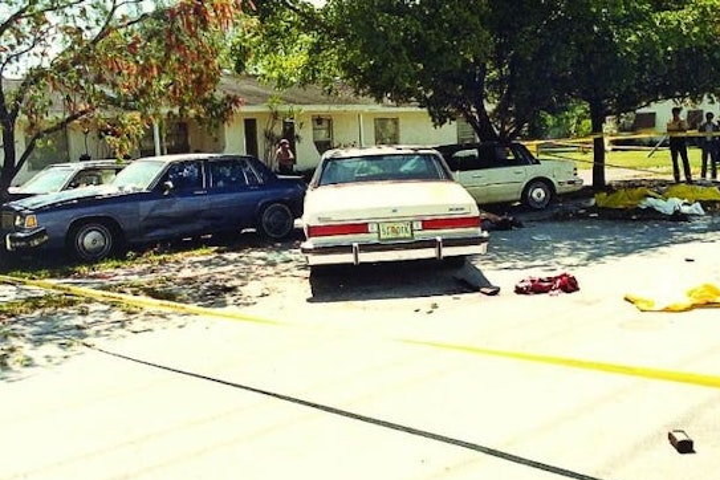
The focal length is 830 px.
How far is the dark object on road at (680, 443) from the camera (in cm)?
422.3
